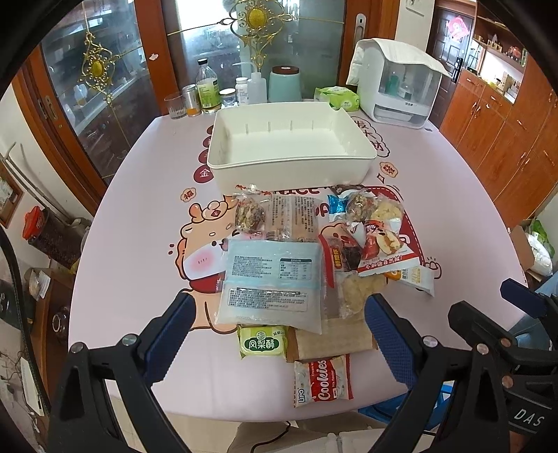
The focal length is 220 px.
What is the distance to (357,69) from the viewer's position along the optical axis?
20.80 inches

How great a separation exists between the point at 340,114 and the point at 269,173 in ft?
0.93

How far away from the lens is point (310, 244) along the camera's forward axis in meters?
0.30

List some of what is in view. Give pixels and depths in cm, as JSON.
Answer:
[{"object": "large pale blue packet", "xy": [270, 282], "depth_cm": 28.4}, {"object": "table", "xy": [139, 209], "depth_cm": 40.3}, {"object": "brown flat wrapper", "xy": [331, 343], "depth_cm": 25.8}, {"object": "green pineapple-cake pack", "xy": [262, 343], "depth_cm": 25.7}]

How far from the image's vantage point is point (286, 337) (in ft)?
0.87

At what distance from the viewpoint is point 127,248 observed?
1.155 feet

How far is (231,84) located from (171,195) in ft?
1.65

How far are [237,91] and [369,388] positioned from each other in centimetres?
83.1

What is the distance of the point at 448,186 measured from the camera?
1.451 feet

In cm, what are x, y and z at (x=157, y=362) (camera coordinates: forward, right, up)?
(6.4, -4.7, -5.0)

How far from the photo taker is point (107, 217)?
0.40 metres

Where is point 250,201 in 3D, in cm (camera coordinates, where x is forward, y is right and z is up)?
(35.0, -4.5, 5.7)

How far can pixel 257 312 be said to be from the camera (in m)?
0.27

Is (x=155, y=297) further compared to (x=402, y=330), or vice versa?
(x=155, y=297)

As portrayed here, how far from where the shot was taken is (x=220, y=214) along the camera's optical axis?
38.9 centimetres

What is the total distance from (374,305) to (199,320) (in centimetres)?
26.7

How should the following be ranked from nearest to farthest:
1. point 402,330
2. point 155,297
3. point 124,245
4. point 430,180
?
point 402,330
point 155,297
point 124,245
point 430,180
